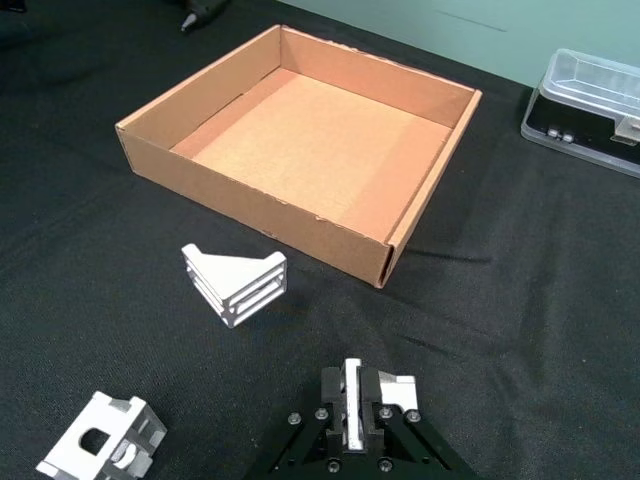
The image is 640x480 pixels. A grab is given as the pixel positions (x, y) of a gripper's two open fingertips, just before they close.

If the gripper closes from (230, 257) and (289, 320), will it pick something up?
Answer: Yes

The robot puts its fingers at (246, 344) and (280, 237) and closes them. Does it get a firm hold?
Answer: No

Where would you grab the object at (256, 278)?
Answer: [[176, 274], [296, 303]]

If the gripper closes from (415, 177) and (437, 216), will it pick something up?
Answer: No

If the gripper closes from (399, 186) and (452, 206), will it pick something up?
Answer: Yes

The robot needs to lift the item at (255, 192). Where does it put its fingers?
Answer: [[402, 176], [457, 207]]

